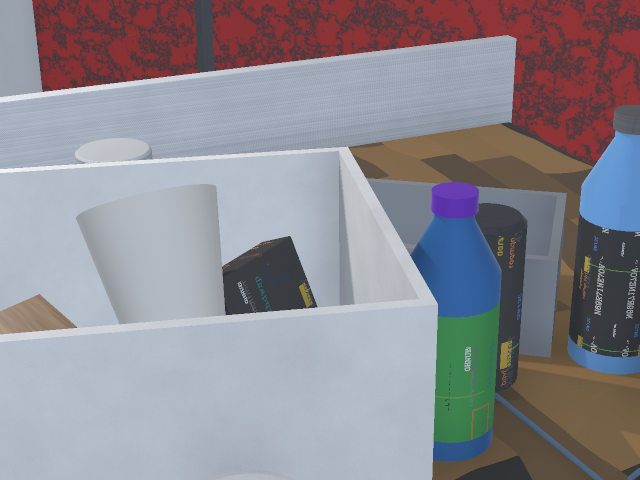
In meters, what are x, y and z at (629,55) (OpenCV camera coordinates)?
(0.947, -0.565, 3.482)

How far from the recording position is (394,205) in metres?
1.019

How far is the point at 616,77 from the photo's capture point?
11.565ft

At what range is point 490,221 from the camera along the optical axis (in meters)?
0.797

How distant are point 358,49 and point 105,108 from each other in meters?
2.730

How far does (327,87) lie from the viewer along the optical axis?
4.365 feet

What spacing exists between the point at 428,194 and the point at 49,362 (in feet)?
1.636

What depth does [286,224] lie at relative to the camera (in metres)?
0.845

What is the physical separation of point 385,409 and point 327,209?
0.829 ft

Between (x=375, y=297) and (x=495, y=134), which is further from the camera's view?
(x=495, y=134)

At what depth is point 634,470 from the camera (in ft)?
2.466

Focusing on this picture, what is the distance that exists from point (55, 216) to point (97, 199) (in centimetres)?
3.2

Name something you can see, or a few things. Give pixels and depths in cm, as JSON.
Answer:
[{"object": "bottle", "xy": [461, 321], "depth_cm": 72.0}]

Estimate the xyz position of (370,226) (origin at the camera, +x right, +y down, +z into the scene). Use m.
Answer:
(0.032, -0.009, 0.729)

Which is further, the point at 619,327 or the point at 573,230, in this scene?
the point at 573,230

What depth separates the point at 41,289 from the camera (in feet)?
2.735

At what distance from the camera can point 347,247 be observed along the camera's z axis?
2.699ft
